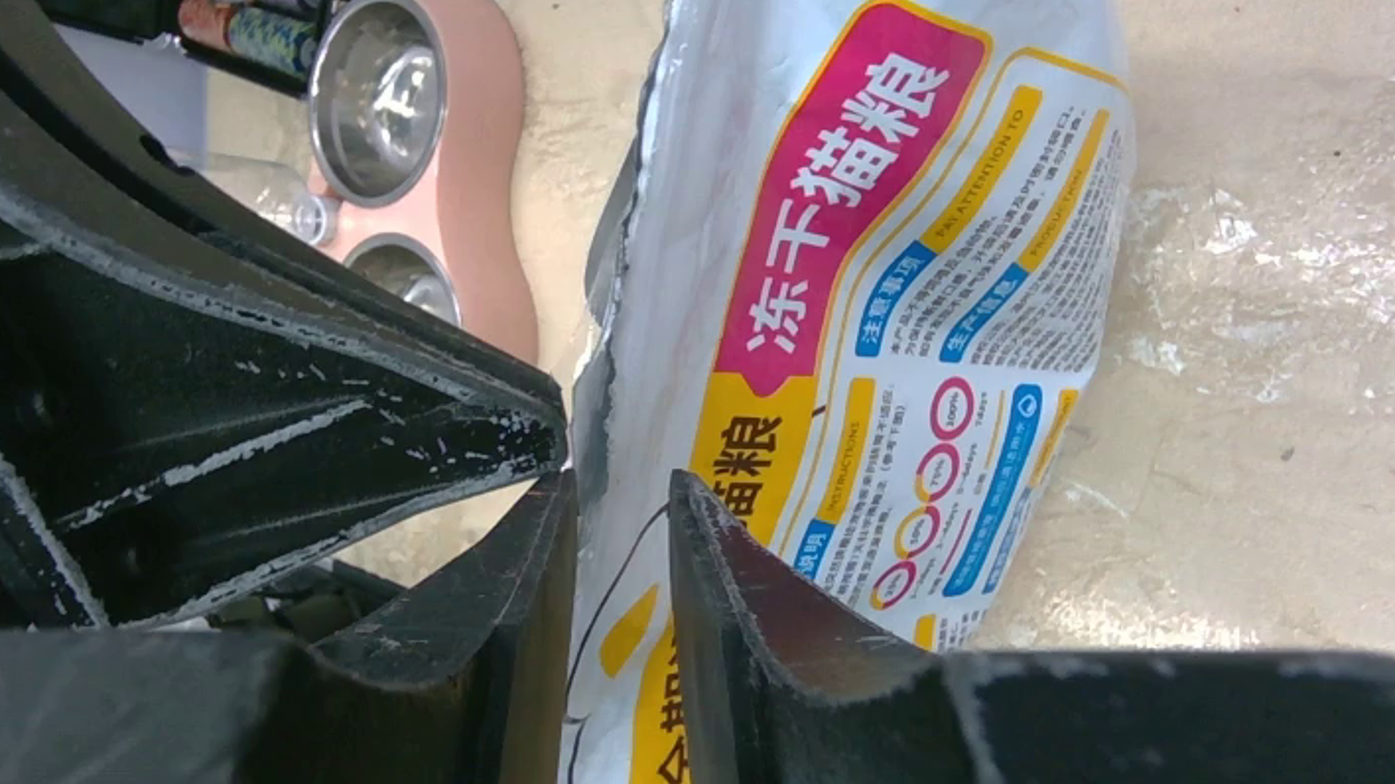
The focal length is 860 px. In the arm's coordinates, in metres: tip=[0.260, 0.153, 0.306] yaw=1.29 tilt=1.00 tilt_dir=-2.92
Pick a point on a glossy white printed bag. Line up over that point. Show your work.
Glossy white printed bag: pixel (844, 363)
Going straight down, the gripper lands at: (1014, 450)
Offset right in the image ~ 0.016 m (as if seen from straight overhead; perspective puts the point's pixel left of the landing spot)
Offset up in the image ~ 0.032 m
Image right, in the arm's axes = (cos(yaw), sin(yaw)) = (cos(1.29), sin(1.29)) = (0.277, 0.961)
Image up, in the arm's axes = (-sin(yaw), cos(yaw)) = (-0.961, 0.277)
Move = offset right * image right + offset up * image up = 0.016 * (0.277, 0.961) + 0.032 * (-0.961, 0.277) = (-0.026, 0.024) m
Target = tip + move = (0.260, 0.153) + (-0.026, 0.024) = (0.234, 0.177) m
Distance to move = sqrt((-0.026)**2 + 0.024**2) = 0.035 m
Lined up to begin with (within 0.02 m)? 0.035 >= 0.02, so no
